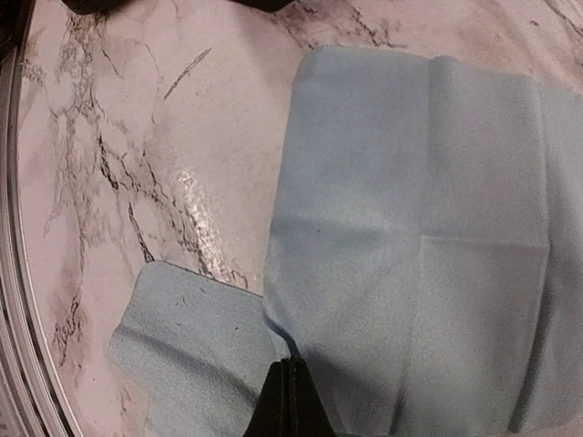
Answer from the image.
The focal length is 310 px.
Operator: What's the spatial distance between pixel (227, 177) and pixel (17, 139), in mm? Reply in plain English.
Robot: approx 155 millimeters
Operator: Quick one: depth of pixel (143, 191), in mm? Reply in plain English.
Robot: Looks like 116 millimeters.
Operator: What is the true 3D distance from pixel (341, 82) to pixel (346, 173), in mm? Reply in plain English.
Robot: About 35 millimeters, straight-line.
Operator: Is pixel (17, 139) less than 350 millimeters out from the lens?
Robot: yes
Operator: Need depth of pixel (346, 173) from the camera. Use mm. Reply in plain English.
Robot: It's roughly 101 millimeters from the lens.
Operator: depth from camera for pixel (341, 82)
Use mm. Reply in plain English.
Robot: Roughly 106 millimeters from the viewpoint.
